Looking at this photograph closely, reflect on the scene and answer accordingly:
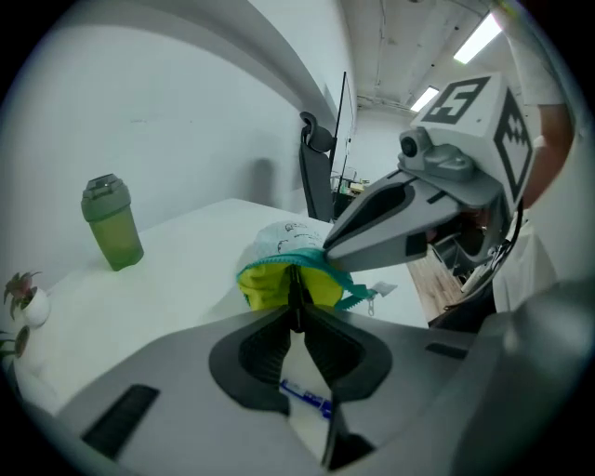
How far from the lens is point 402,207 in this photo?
8.5 cm

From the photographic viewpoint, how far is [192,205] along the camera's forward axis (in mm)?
439

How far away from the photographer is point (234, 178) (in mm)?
594

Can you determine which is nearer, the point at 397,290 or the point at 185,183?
the point at 397,290

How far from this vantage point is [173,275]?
16.8cm

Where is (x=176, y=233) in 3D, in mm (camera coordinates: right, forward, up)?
(-278, 261, 7)

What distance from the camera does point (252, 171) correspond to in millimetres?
685

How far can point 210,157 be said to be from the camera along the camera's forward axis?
17.31 inches

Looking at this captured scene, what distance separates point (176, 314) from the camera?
12.1 cm

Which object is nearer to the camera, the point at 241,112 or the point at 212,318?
the point at 212,318

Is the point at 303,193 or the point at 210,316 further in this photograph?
the point at 303,193

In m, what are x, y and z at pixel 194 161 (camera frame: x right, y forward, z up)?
(-0.359, 0.388, 0.264)

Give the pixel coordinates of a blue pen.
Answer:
(308, 398)

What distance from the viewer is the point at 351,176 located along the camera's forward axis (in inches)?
106.96

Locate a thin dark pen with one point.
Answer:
(297,284)

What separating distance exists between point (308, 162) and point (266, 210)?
0.286 m

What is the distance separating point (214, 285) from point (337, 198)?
2.397 metres

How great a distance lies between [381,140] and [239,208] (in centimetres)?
374.9

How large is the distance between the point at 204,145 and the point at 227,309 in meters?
0.547
